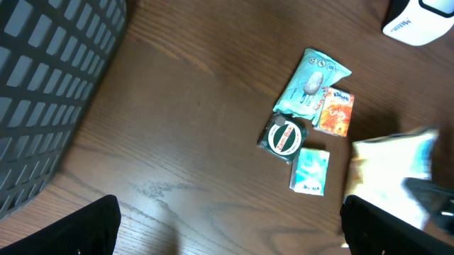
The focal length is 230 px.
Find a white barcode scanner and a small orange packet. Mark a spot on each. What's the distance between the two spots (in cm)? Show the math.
White barcode scanner: at (420, 18), depth ≈ 37.6 cm
Small orange packet: at (333, 123), depth ≈ 38.0 cm
Difference across the image ≈ 22.4 cm
Depth difference = 38.0 - 37.6 = 0.4 cm
Distance = sqrt(difference across the image^2 + depth difference^2) = sqrt(22.4^2 + 0.4^2) = 22.4 cm
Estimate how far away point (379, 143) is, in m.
0.387
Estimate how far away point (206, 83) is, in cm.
38.6
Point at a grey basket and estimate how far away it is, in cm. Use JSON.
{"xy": [62, 34], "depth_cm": 20.8}
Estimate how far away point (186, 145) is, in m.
0.382
